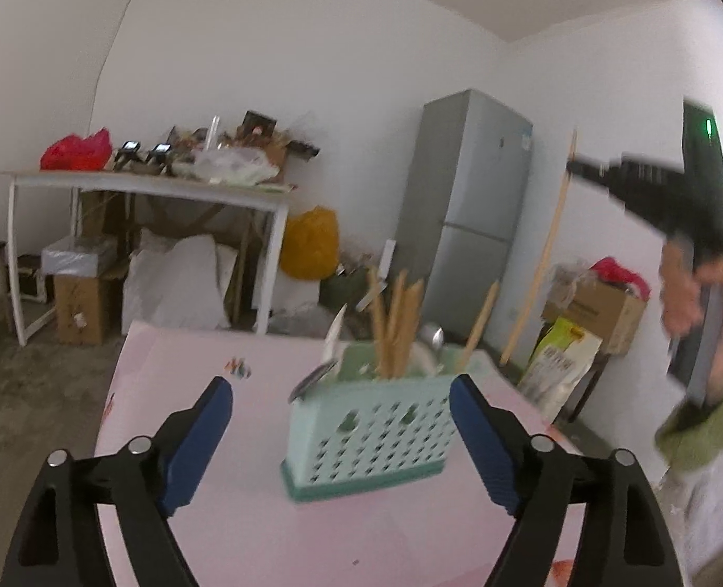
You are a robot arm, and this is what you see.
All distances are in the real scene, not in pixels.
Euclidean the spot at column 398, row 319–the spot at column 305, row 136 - 195.6 cm
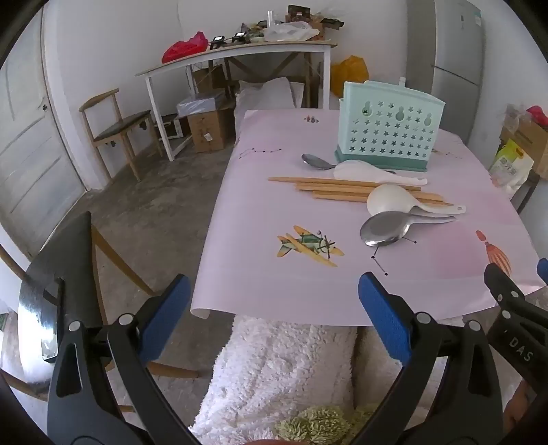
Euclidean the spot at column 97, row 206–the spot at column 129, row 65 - 125.3 cm
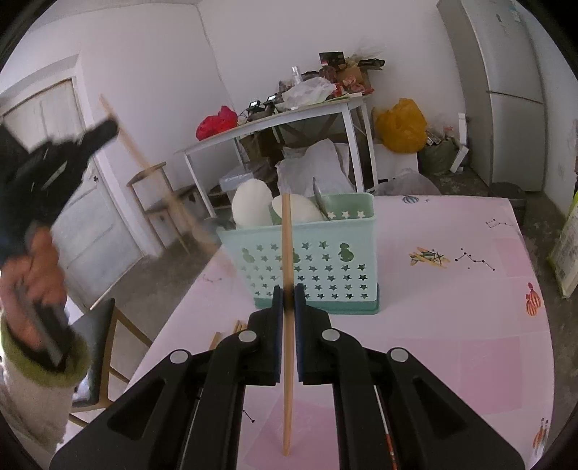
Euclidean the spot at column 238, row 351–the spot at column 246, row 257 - 20.6 cm
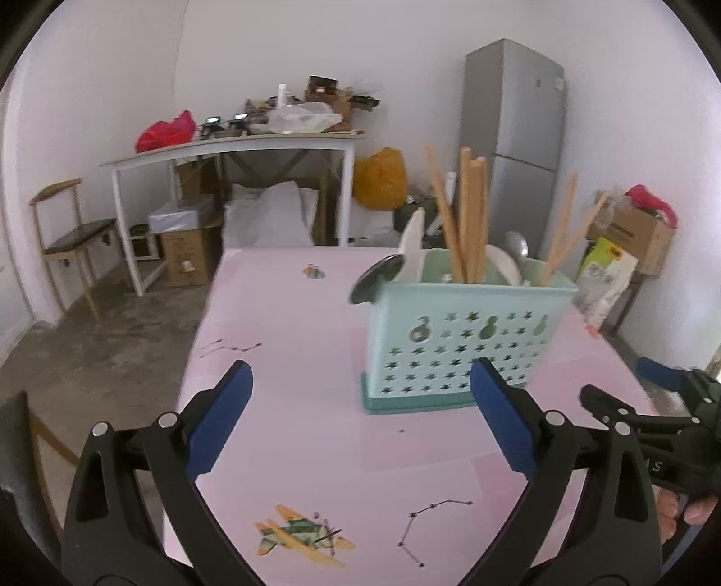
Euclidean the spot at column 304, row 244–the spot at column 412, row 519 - 153.7 cm
